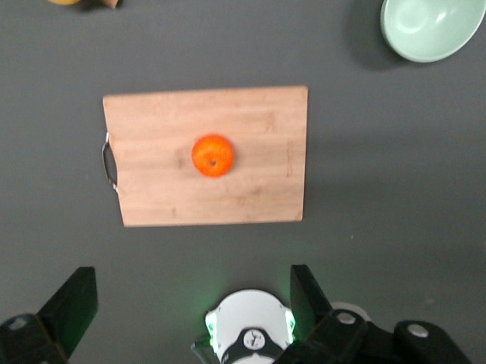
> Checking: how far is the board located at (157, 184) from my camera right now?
The board located at (157, 184) sits about 58.7cm away.
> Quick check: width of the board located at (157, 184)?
32.4cm, roughly.
